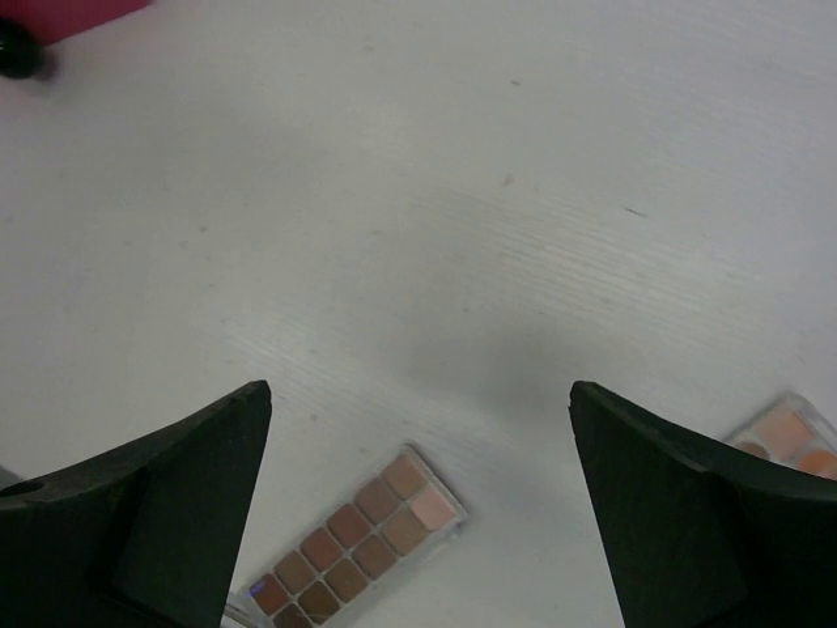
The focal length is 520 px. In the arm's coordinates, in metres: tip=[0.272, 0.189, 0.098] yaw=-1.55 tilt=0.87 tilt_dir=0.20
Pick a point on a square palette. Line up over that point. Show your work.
Square palette: pixel (402, 513)
Spot straight below the gripper: (465, 365)
Gap right in the image ~ -0.034 m
Gap up in the image ~ -0.077 m
Image right, in the arm's axes = (cos(yaw), sin(yaw)) = (cos(-1.55), sin(-1.55)) = (0.021, -1.000)
Image up, in the arm's axes = (-sin(yaw), cos(yaw)) = (1.000, 0.021)
Move = gap right * image right + gap up * image up = -0.034 * (0.021, -1.000) + (-0.077) * (1.000, 0.021) = (-0.078, 0.032) m
Goal = tip + move = (0.272, 0.189) + (-0.078, 0.032) = (0.194, 0.221) m
Distance to move = sqrt((-0.078)**2 + 0.032**2) = 0.084 m
Lined up before the move (within 0.02 m)? 0.084 >= 0.02, so no
